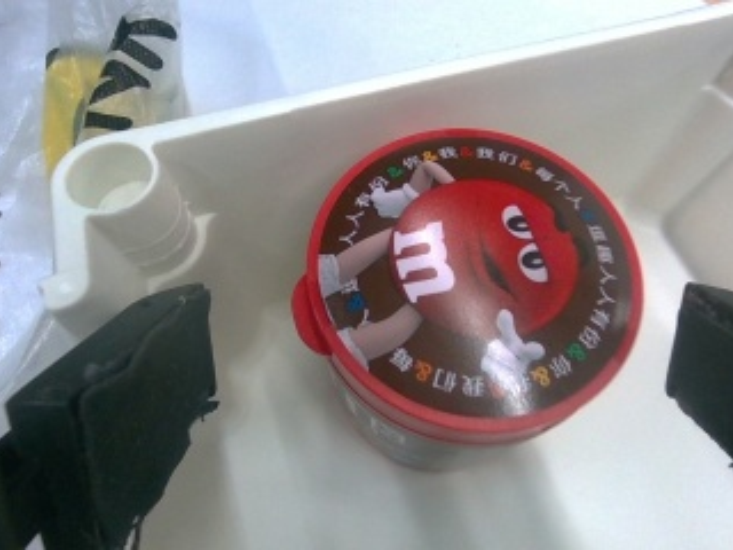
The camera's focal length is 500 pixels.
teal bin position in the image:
Not in frame
